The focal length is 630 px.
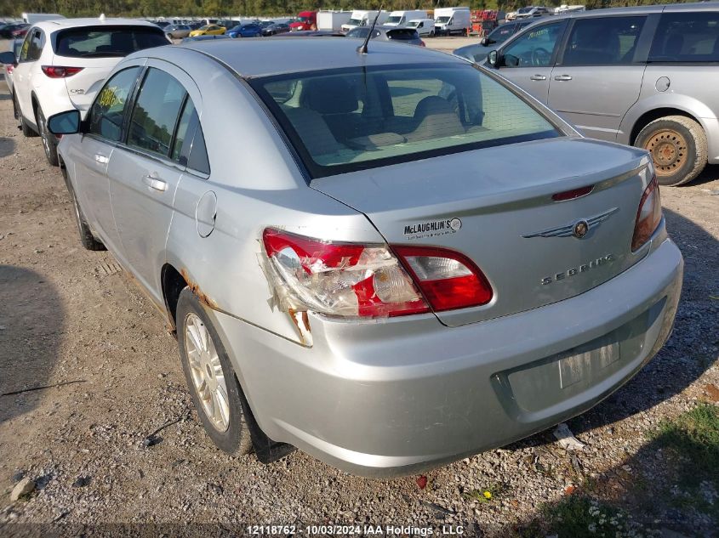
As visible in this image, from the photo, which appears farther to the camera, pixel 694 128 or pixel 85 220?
pixel 694 128

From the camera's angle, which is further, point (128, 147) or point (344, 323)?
point (128, 147)

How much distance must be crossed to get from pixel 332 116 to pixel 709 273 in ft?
10.3

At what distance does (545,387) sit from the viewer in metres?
2.12

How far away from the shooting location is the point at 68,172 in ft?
15.7

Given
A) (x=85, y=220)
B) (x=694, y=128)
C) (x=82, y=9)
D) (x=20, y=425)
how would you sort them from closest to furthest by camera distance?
(x=20, y=425)
(x=85, y=220)
(x=694, y=128)
(x=82, y=9)

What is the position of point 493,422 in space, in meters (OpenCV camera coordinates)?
(0.44, 0.51, 2.05)

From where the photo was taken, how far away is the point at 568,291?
2.18m

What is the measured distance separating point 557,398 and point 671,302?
0.77m

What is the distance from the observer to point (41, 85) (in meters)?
7.75

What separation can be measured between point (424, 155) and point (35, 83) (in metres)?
7.31

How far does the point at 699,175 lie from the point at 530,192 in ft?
19.2

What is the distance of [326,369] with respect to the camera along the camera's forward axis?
1.94m

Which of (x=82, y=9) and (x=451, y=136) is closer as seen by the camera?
(x=451, y=136)

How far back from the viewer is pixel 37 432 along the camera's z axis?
295 cm

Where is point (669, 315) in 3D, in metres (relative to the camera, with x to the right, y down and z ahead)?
(1.27, 0.19, 2.56)

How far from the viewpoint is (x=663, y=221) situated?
2715 millimetres

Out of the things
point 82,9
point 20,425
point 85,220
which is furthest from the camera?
point 82,9

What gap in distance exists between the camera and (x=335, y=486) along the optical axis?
255 cm

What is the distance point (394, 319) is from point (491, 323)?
34cm

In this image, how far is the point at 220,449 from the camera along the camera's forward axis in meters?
2.74

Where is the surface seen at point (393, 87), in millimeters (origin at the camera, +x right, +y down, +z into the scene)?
(159, -853, 2928)

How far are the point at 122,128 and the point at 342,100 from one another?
1.54m
